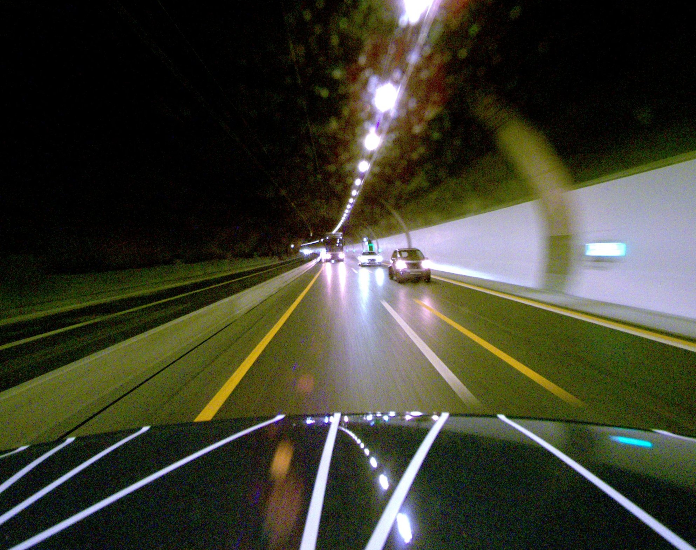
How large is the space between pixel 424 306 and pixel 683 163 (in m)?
5.87

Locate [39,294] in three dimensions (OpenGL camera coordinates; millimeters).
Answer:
(-10009, -623, -10092)

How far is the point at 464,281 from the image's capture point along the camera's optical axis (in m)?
13.8

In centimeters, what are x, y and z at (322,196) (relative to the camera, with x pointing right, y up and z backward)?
(-303, 954, -3785)

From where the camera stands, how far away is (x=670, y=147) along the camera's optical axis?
244 inches

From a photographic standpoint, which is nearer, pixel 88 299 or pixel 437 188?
pixel 88 299

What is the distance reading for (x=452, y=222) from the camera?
18.6 metres

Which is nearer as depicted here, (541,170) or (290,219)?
(541,170)

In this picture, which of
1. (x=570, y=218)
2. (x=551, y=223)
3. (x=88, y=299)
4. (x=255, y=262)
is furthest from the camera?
(x=255, y=262)

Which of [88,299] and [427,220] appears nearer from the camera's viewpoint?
[88,299]

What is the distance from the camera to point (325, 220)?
65.6 m

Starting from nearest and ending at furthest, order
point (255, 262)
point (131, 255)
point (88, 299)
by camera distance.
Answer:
point (88, 299) < point (131, 255) < point (255, 262)

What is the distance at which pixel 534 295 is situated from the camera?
9791 mm

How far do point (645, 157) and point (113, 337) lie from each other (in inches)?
464

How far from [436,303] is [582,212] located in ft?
15.4

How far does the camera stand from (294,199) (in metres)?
36.5

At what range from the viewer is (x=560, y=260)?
33.1 ft

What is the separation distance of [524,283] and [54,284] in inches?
651

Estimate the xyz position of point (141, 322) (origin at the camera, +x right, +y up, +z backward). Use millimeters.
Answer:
(-5232, -1189, -8014)

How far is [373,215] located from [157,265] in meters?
26.8

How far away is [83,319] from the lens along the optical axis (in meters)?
8.60

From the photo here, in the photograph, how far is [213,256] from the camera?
25.0 metres

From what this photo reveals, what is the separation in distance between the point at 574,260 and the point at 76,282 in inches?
663
